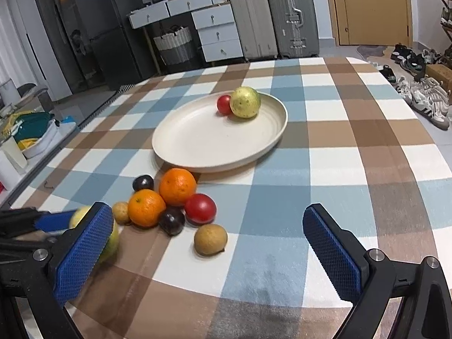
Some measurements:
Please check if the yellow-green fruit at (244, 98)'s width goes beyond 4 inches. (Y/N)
N
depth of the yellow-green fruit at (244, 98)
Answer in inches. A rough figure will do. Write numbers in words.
thirteen inches
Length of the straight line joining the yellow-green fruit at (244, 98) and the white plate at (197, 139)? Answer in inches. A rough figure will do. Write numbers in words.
four inches
